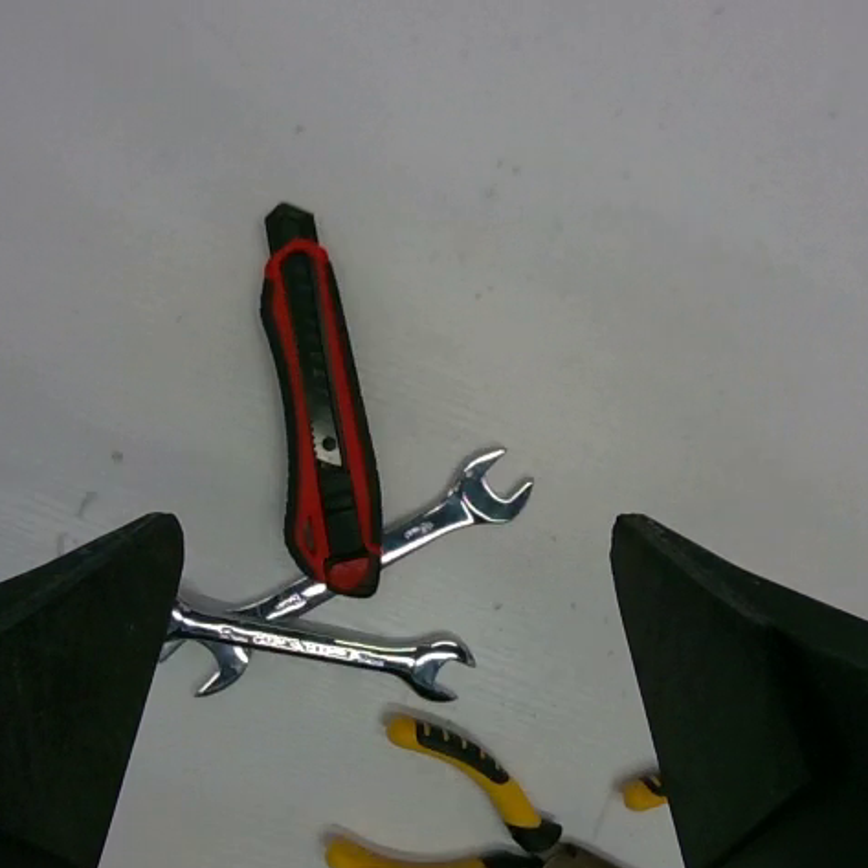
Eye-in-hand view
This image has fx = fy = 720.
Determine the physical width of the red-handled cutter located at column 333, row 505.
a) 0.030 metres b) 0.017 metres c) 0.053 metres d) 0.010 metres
a) 0.030 metres
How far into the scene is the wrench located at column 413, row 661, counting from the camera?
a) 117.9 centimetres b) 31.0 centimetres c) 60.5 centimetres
b) 31.0 centimetres
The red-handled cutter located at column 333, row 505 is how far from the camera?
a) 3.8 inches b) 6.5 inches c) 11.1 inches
c) 11.1 inches
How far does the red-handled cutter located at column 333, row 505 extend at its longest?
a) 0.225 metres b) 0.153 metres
b) 0.153 metres
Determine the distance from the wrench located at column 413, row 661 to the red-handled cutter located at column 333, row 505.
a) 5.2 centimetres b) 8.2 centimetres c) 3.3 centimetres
b) 8.2 centimetres
